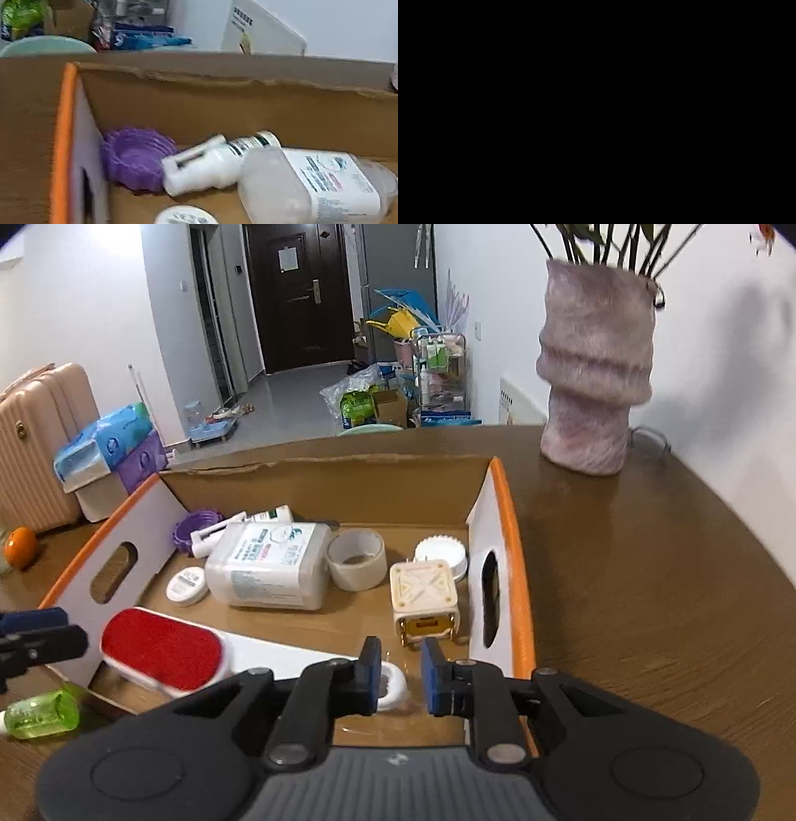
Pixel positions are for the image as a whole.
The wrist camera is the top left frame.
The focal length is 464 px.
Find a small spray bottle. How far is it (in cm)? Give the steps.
Position in the image: (215, 161)
Endpoints: (212, 137), (228, 186)
Span in the image = √((228 − 212)² + (186 − 137)²) = 52 px
Actual span ≈ 3.6 cm
Depth = focal length × actual span / span in the image = 464 × 3.6 / 52 = 32.1 cm
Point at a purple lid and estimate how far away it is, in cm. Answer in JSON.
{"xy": [135, 165], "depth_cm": 29.6}
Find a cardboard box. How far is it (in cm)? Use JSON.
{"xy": [61, 188], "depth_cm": 19.0}
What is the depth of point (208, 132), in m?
0.34
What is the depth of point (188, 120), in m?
0.33
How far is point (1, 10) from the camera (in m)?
2.03
